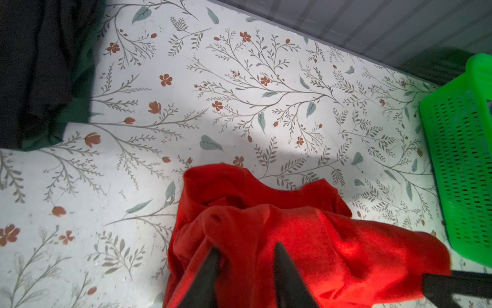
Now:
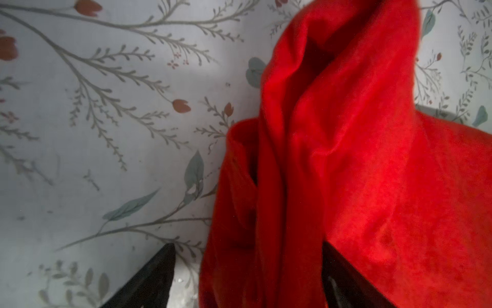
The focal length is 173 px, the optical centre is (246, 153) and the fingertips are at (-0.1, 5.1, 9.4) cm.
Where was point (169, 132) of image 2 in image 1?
[159, 172]
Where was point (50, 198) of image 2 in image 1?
[104, 201]
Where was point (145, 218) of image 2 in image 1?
[144, 212]
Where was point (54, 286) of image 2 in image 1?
[100, 243]
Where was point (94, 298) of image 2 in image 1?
[117, 251]
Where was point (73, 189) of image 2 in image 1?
[114, 197]
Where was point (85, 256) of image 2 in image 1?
[115, 230]
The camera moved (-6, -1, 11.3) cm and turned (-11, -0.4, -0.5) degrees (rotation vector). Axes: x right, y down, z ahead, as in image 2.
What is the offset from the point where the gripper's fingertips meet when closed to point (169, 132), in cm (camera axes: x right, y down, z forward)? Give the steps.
Match in image 1: (159, 172)
Lens distortion: small
Without the rotation = (159, 172) rotated by (11, 0.4, 0.5) degrees = (161, 138)
Parallax in x = 161 − 169 = -8 px, too small to triangulate
Depth by eye ≈ 9.8 cm
Right of the camera = (x − centre x) × depth ÷ focal length = (169 − 246) × 9.8 ÷ 173 = -4.4 cm
Down from the camera = (y − centre y) × depth ÷ focal length = (132 − 153) × 9.8 ÷ 173 = -1.2 cm
Offset = (right, down, depth) − fingertips = (-4.4, -1.2, 9.8) − (-0.1, 5.1, 9.4) = (-4.3, -6.3, 0.4) cm
Between the fingers? no
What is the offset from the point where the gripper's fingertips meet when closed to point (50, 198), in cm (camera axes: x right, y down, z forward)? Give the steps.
Match in image 1: (104, 201)
Lens distortion: small
Without the rotation = (104, 201) rotated by (11, 0.4, 0.5) degrees = (110, 165)
Parallax in x = 110 − 50 = 60 px
Pixels from centre = 110 − 246 = -136 px
Depth = (focal length × move right − pixels from centre × move ahead) ÷ parallax = (173 × (-6) − (-136) × 11.3) ÷ 60 = (-1038 − (-1536.8)) ÷ 60 = 498.8 ÷ 60 = 8.3 cm
Right of the camera ≈ -9.5 cm
Down from the camera ≈ 2.0 cm
Offset = (right, down, depth) − fingertips = (-9.5, 2.0, 8.3) − (-0.1, 5.1, 9.4) = (-9.4, -3.1, -1.1) cm
Between the fingers? no
